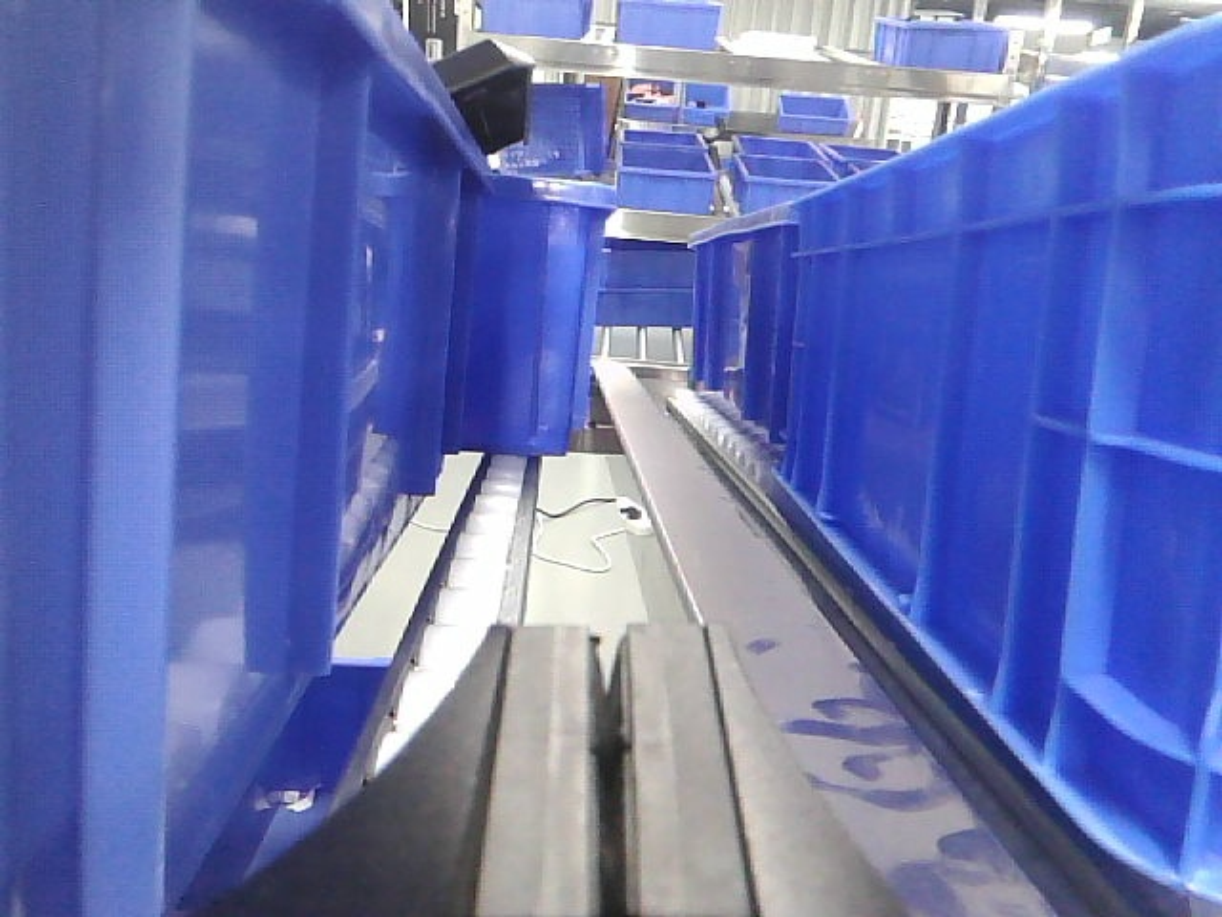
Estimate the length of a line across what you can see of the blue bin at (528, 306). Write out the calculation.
Real size ≈ 18.2 cm
Opposite edges: (515, 454), (541, 180)
Size in pixels = √((541 − 515)² + (454 − 180)²) = 275 px
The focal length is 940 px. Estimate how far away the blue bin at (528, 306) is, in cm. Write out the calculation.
Depth = focal length × real size / size in pixels = 940 × 18.2 / 275 = 62.2 cm
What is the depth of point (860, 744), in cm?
26.9
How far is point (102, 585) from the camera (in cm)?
14.6
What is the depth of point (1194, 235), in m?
0.191
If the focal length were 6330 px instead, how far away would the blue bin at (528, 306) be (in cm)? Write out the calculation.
Depth = focal length × real size / size in pixels = 6330 × 18.2 / 275 = 418.9 cm
